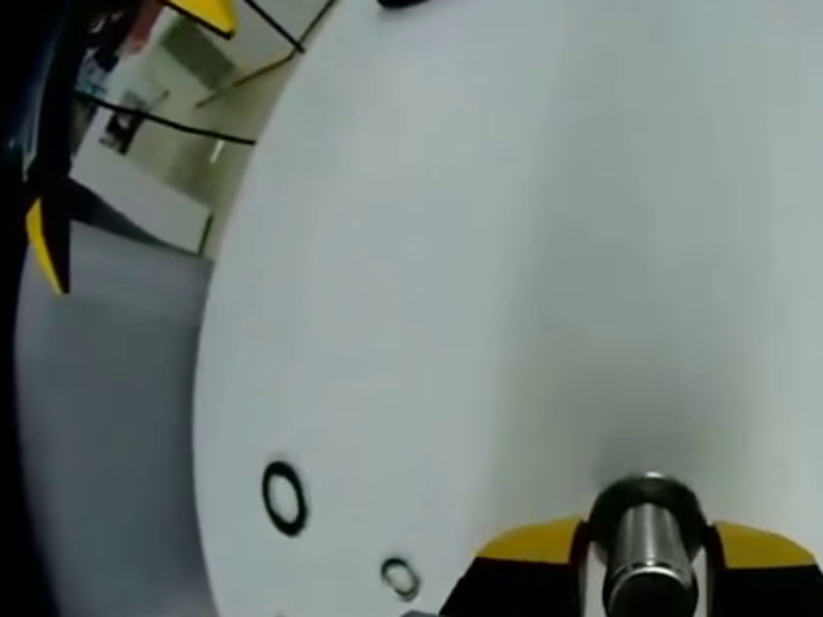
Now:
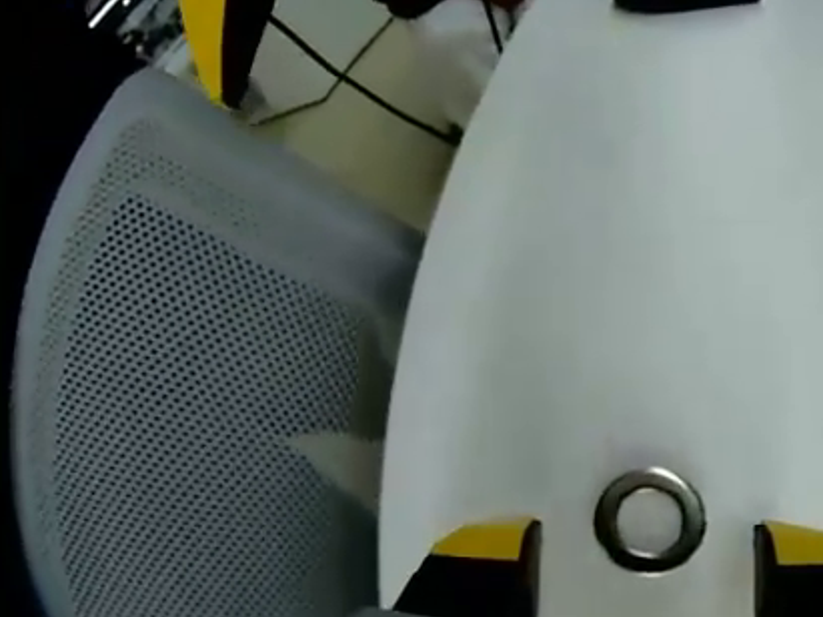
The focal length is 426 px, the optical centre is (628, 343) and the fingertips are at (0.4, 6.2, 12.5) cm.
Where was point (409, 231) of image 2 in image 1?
[207, 263]
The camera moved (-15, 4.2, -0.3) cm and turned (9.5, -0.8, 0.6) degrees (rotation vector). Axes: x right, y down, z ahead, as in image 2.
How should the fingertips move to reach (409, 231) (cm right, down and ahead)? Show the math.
Same point in image 1: (207, 263)
Lens distortion: too large to triangulate
Depth: about 18.2 cm
Right of the camera: about -10.6 cm
Down from the camera: about -5.4 cm
Offset = (right, down, depth) - fingertips = (-10.6, -5.4, 18.2) - (0.4, 6.2, 12.5) = (-11.0, -11.6, 5.7) cm
Between the fingers? no
